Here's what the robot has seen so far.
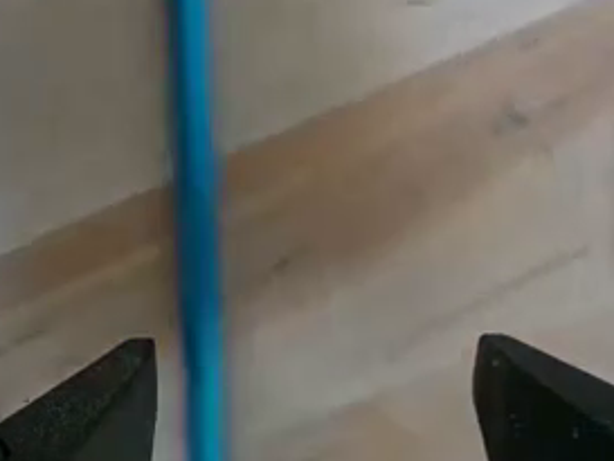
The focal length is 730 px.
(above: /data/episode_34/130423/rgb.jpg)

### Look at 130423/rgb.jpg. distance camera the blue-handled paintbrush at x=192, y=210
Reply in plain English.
11cm from the camera.

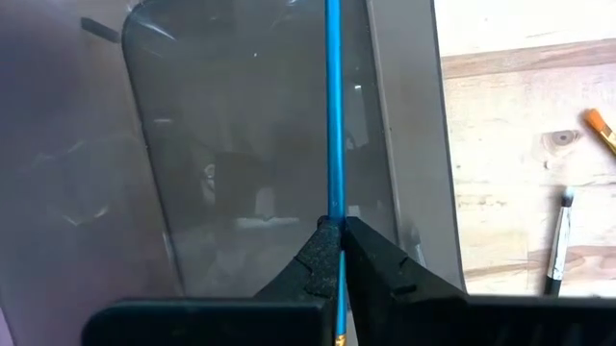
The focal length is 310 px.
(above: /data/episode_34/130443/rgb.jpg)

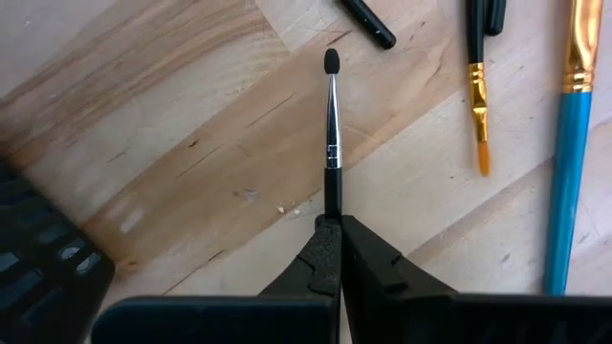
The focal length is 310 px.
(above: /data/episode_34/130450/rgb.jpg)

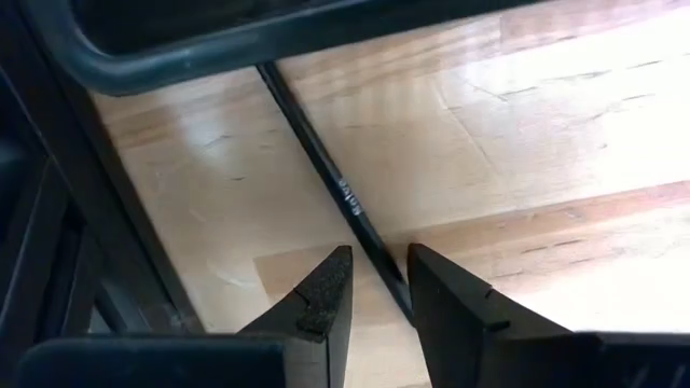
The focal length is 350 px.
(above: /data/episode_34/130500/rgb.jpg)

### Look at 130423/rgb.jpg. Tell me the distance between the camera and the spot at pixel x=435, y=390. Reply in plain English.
It's about 12cm away.

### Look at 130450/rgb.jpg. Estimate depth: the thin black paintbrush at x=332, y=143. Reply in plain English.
11cm from the camera.

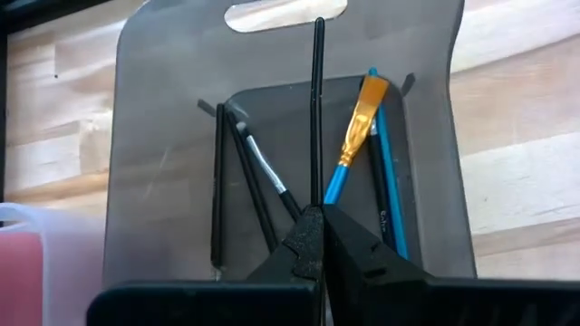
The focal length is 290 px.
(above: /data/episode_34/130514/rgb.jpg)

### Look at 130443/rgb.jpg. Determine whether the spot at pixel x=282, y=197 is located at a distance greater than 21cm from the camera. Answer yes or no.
no

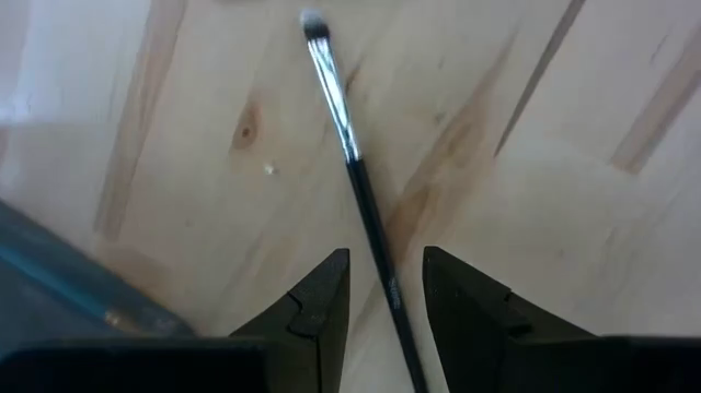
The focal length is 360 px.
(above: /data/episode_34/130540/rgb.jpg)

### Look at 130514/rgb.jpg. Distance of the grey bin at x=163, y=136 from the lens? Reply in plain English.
It's about 21cm away.

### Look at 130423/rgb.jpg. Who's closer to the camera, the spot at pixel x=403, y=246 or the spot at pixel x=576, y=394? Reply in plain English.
The spot at pixel x=576, y=394 is the nearer one.

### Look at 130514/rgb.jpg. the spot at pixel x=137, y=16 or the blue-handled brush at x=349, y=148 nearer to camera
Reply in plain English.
The nearer one is the blue-handled brush at x=349, y=148.

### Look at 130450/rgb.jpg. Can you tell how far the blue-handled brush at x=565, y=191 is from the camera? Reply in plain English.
11cm, roughly.

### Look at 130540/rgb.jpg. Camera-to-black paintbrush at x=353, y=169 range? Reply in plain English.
About 12cm from the camera.

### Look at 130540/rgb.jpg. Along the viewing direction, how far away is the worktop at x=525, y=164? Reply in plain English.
Its depth is about 11cm.

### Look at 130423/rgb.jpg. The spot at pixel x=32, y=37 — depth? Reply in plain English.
Roughly 10cm.

